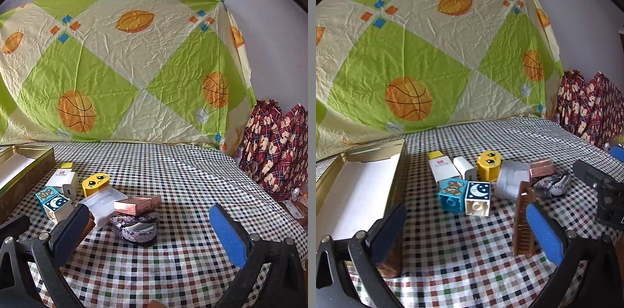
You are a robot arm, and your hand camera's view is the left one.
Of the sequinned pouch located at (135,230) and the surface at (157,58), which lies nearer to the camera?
The nearer one is the sequinned pouch located at (135,230).
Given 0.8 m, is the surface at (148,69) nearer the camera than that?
Yes.
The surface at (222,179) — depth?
The surface at (222,179) sits about 36.1 cm away.
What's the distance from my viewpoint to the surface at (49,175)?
Around 29.2 cm.
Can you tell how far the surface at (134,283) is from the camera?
It's about 11.4 cm away.
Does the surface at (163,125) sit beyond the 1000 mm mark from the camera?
No.
